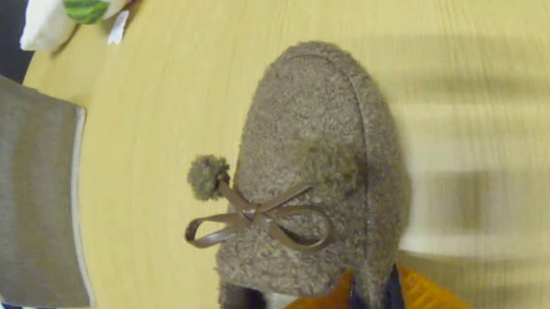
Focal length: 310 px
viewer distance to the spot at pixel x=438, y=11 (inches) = 7
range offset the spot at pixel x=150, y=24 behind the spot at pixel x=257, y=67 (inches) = 4
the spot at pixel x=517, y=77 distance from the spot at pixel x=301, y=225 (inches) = 6
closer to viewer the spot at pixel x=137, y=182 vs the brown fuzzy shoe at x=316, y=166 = brown fuzzy shoe at x=316, y=166
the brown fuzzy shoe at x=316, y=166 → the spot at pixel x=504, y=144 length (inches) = 4
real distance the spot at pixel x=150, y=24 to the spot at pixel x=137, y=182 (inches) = 8
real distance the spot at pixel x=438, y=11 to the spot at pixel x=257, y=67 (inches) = 6
